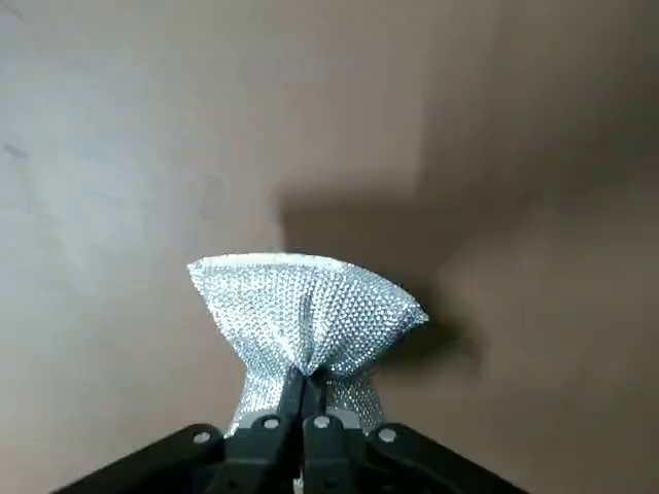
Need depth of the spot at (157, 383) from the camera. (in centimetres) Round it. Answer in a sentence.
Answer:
Relative to the camera, the spot at (157, 383) sits at a depth of 24 cm.
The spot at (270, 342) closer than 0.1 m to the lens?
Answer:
No
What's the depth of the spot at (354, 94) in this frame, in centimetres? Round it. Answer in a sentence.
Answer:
The z-distance from the camera to the spot at (354, 94) is 16 cm.
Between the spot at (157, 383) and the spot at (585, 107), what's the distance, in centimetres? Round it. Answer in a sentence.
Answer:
Measured in 3D, the distance from the spot at (157, 383) to the spot at (585, 107) is 26 cm.
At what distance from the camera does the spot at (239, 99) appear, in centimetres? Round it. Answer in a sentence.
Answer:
From the viewpoint of this photo, the spot at (239, 99) is 16 cm away.
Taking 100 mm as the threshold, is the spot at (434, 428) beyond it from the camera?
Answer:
Yes
